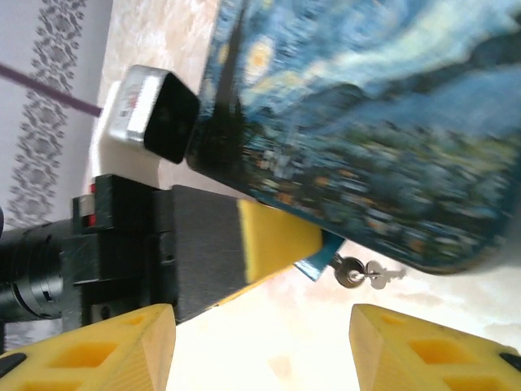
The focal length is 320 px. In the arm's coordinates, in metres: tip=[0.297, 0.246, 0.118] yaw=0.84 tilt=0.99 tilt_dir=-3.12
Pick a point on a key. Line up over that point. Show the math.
Key: pixel (386, 276)
Where the gripper would land: (408, 295)
Gap right in the image ≈ -0.011 m
Gap up in the image ≈ 0.009 m
Image right, in the arm's axes = (cos(yaw), sin(yaw)) = (cos(0.84), sin(0.84)) = (0.667, 0.745)
Image up, in the arm's axes = (-sin(yaw), cos(yaw)) = (-0.745, 0.667)
Move = gap right × image right + gap up × image up = -0.011 × (0.667, 0.745) + 0.009 × (-0.745, 0.667) = (-0.014, -0.002) m
New position = tip + move = (0.297, 0.246) + (-0.014, -0.002) = (0.283, 0.244) m
Distance to move = √((-0.014)² + (-0.002)²) = 0.014 m
Lined up to begin with (within 0.02 m)? 0.014 < 0.02, so yes
